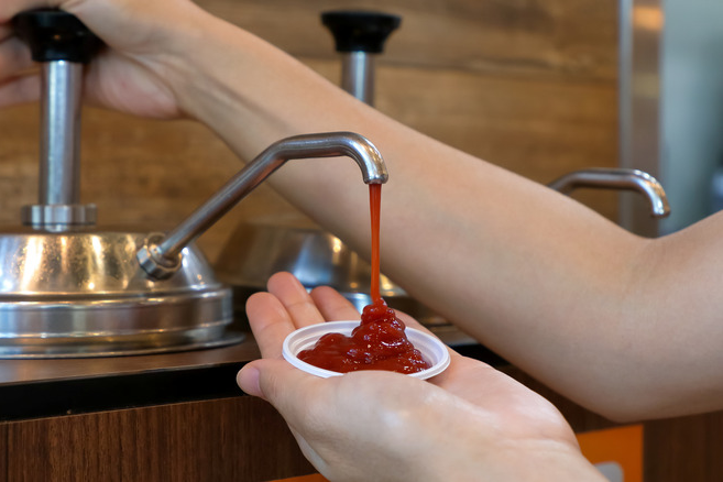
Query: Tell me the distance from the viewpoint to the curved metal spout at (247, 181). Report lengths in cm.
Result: ~61.9 centimeters
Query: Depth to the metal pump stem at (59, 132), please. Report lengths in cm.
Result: ~70.1 centimeters
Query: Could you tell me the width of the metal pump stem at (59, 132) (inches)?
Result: ~0.7 inches
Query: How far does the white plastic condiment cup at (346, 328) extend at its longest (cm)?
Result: ~7.1 centimeters
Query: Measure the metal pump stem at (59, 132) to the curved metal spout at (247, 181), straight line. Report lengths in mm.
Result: ~131 millimeters
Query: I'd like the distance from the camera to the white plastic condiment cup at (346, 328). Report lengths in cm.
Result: ~61.8 centimeters
